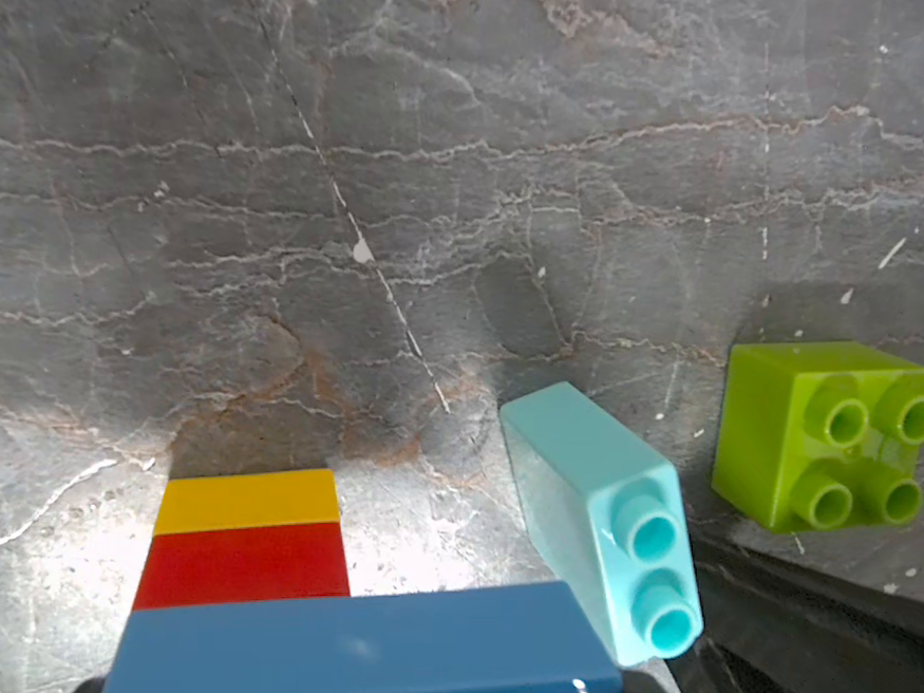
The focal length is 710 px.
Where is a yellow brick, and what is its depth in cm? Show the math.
Location: (285, 495)
Endpoints: (161, 508), (334, 494)
Size in the image = √((334 - 161)² + (508 - 494)²) = 174 px
Actual size ≈ 3.1 cm
Distance from the camera = focal length × actual size / size in the image = 710 × 3.1 / 174 = 12.6 cm
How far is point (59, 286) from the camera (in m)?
0.12
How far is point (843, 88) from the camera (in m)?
0.14
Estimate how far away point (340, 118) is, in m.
0.13
